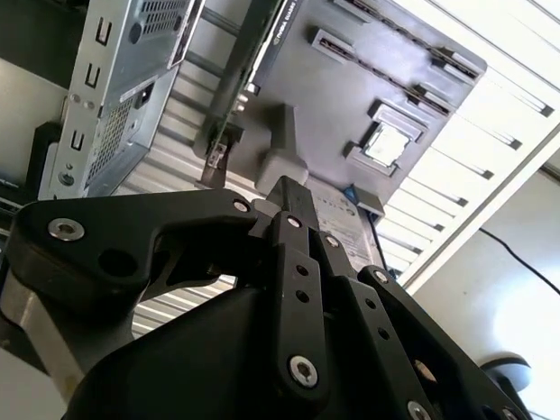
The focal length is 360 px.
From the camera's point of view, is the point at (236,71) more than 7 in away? Yes
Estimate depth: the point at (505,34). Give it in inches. 12.4 in
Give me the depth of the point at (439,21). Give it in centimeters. 31.0 cm
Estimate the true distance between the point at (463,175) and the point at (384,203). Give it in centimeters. 9.0 cm
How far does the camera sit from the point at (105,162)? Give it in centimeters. 28.8 cm
